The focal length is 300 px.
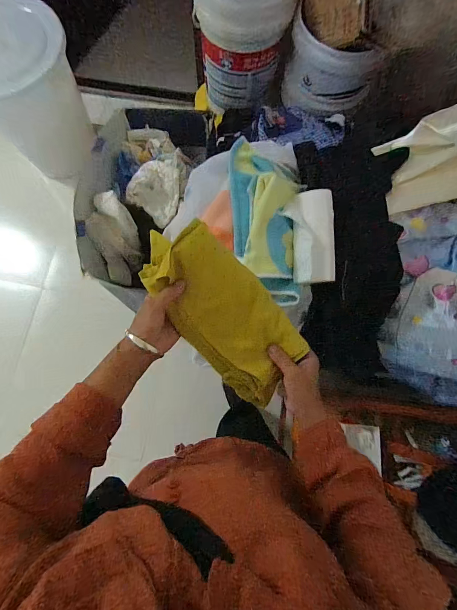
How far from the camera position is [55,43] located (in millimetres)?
1089

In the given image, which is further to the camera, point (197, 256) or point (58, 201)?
point (58, 201)

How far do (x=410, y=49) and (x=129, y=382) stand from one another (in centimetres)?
107.1

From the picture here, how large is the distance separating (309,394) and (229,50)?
111.6 centimetres

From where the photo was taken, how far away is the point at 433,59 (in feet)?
2.65

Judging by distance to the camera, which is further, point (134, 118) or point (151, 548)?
point (134, 118)

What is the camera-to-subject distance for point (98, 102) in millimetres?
1552

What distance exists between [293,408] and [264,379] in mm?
58

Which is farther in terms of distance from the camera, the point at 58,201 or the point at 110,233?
the point at 58,201

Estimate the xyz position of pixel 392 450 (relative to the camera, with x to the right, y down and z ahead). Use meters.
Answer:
(0.475, 0.423, 0.876)

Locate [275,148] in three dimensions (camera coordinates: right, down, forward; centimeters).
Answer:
(11.2, -37.7, 74.0)

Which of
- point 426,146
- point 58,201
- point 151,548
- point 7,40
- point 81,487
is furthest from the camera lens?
point 58,201

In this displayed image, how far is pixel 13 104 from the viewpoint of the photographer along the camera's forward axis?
1.22m

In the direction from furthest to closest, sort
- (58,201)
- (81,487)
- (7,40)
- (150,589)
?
(58,201), (7,40), (81,487), (150,589)

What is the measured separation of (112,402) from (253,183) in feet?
1.53

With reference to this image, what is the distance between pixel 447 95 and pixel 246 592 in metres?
1.15

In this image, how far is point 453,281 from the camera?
1.986 feet

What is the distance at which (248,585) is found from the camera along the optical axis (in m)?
0.20

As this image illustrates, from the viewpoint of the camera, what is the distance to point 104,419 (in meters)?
0.36

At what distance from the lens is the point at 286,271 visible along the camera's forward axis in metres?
0.60

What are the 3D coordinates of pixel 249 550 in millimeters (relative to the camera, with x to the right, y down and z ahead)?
(16, 193, 233)

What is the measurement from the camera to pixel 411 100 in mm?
882

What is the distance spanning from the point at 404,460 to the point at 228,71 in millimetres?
1360
